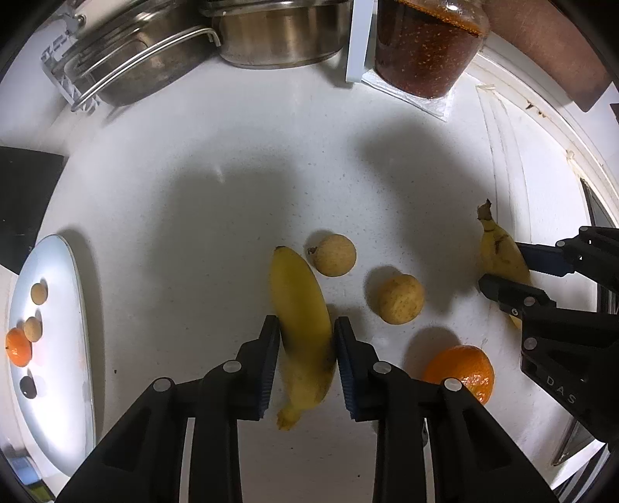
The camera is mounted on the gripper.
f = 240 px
1. does the camera sit more than 0.34 m from the spot at (260,266)
nope
2. Say the depth of the orange at (460,373). (in metres)
0.092 m
3. Depth to the spot at (237,251), please. (in metres)
0.142 m
4. Which is nearer to us in this shot, the yellow banana at (300,305) or the spot at (322,179)?
the yellow banana at (300,305)
5. Tell me the distance from the camera to the spot at (114,226). (in metres)
0.149 m
6. closest to cam between the spot at (397,300) and the spot at (462,110)?
the spot at (397,300)
7. How far is the orange at (460,373) located from the yellow banana at (300,305) (metres)?
0.090 m
8. How far does the camera sit from the spot at (402,151) (metres)?
0.159 m
